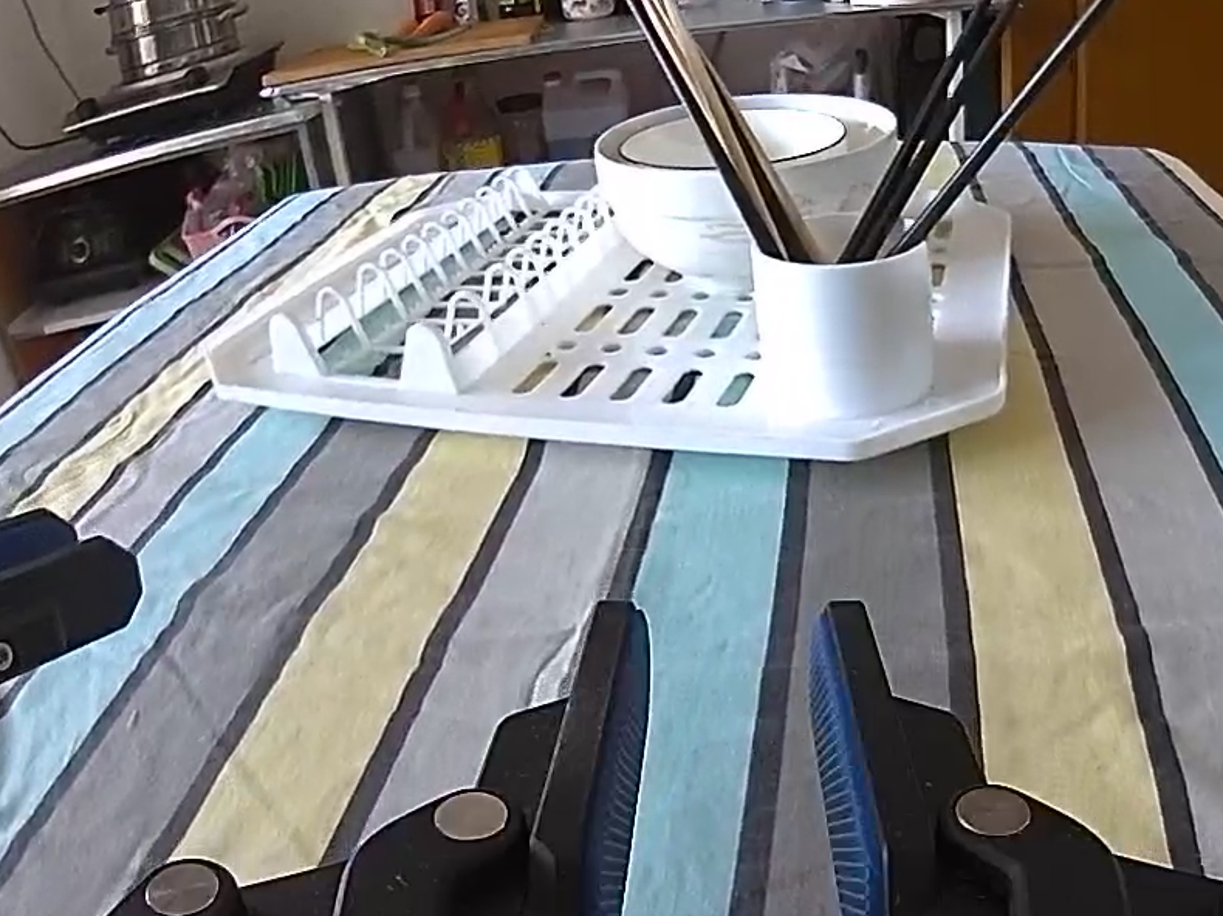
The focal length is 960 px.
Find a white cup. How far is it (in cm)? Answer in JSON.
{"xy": [844, 328], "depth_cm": 33.6}
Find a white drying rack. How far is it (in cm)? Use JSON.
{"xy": [508, 314], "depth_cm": 44.2}
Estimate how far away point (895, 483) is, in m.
0.333
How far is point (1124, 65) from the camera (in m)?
1.579
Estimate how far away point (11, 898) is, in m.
0.181
